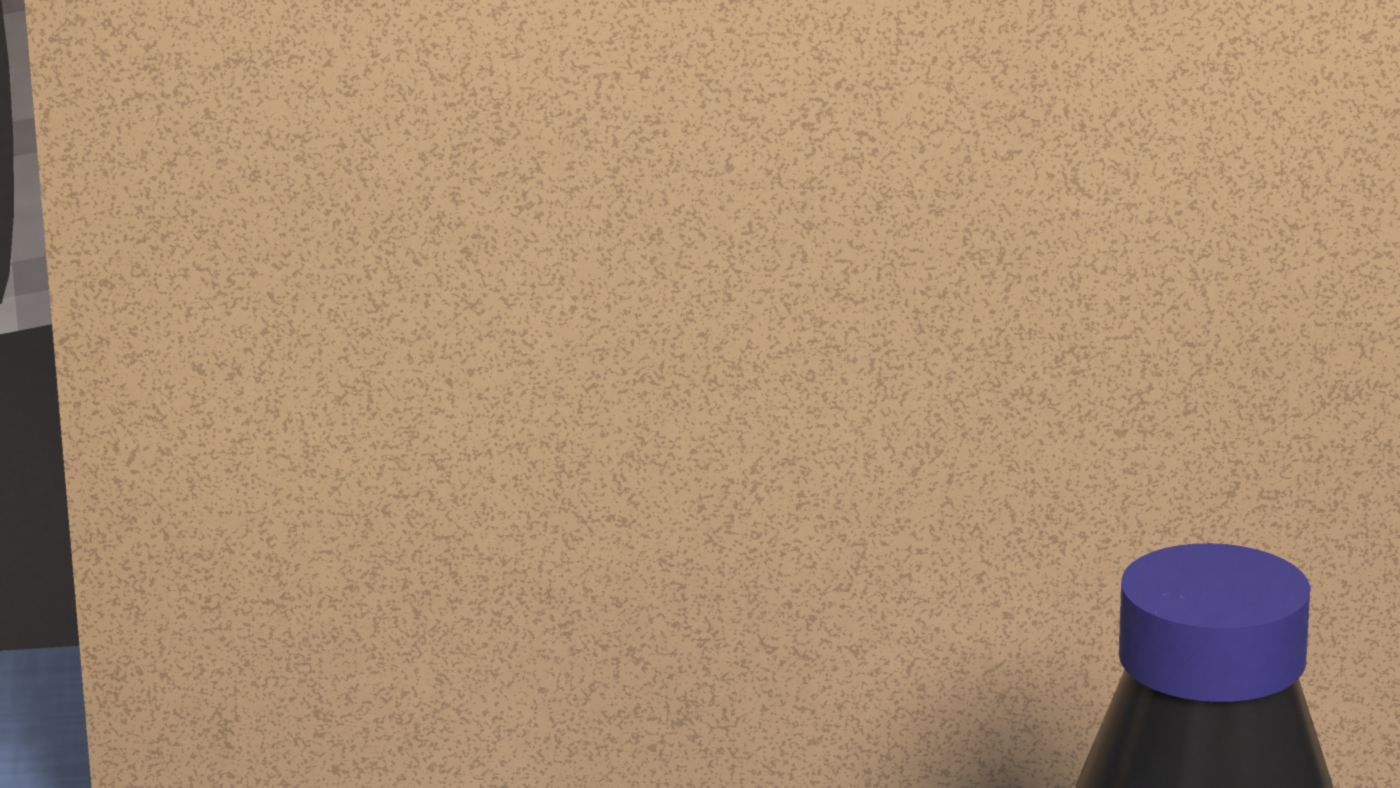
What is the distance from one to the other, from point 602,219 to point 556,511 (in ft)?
0.20

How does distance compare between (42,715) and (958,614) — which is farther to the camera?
(42,715)

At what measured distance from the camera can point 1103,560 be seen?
30.55 inches

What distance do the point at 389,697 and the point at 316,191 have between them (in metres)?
0.11

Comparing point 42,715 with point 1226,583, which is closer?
point 1226,583

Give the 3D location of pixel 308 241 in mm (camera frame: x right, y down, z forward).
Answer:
(-73, -29, 748)

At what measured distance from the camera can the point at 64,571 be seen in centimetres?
93.1

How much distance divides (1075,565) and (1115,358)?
0.04 m

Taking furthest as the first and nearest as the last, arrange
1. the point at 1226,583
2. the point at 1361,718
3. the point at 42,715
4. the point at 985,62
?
the point at 42,715 → the point at 1361,718 → the point at 985,62 → the point at 1226,583

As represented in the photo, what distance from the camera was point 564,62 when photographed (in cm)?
73.3

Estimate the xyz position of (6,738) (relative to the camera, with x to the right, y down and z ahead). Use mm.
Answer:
(-149, 74, 858)

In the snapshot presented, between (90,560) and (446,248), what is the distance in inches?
3.77

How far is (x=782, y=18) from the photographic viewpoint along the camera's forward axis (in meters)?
0.73

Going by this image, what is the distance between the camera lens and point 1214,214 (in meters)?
0.75

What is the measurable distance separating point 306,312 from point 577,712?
9.9 cm

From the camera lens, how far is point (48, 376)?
1034 mm

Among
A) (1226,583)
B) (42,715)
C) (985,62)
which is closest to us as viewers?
(1226,583)

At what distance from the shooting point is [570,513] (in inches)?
30.35

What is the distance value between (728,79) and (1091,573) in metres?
0.12

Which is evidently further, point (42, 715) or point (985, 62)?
point (42, 715)

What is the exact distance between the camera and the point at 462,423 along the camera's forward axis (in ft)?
2.50

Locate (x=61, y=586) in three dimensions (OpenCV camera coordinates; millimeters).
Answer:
(-148, 44, 924)

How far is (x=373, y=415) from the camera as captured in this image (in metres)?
0.76
